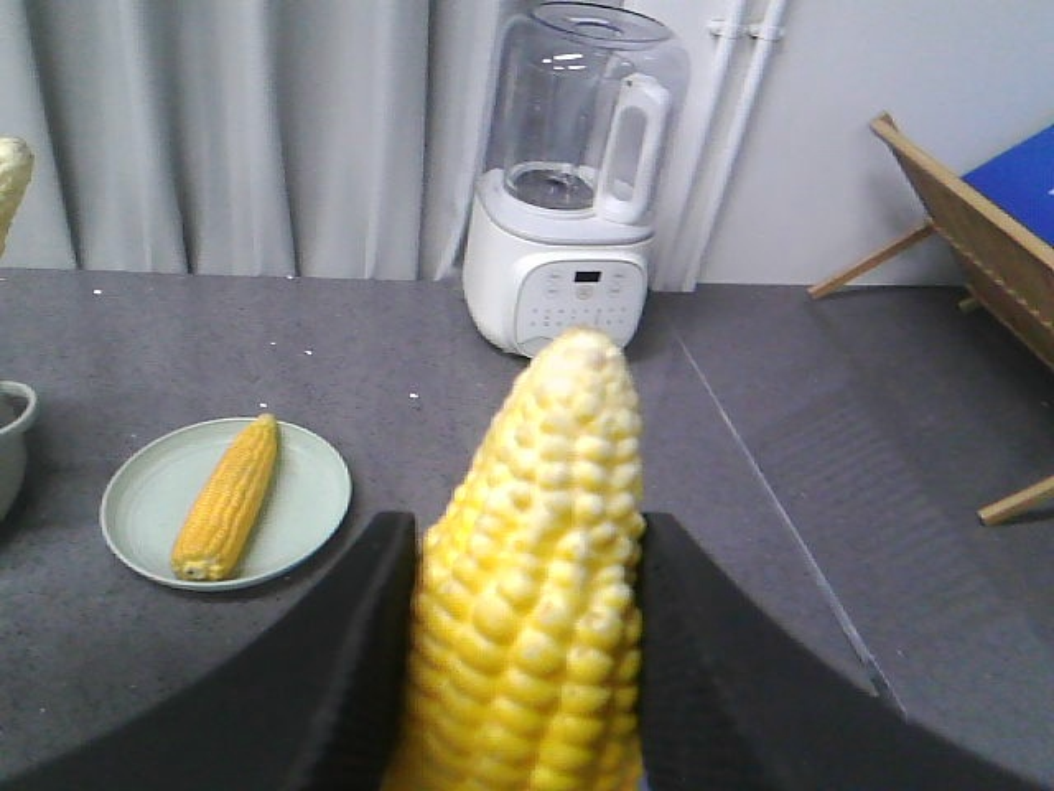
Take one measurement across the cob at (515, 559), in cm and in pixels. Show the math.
Actual size ≈ 2.9 cm
Opposite edges: (422, 558), (636, 561)
Size in pixels = √((636 - 422)² + (561 - 558)²) = 214 px
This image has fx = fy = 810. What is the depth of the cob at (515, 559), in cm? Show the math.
Depth = focal length × actual size / size in pixels = 810 × 2.9 / 214 = 11.0 cm
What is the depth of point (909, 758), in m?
0.07
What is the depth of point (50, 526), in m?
0.68
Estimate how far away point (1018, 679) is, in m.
0.67
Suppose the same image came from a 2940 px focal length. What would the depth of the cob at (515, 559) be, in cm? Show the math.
Depth = focal length × actual size / size in pixels = 2940 × 2.9 / 214 = 39.8 cm
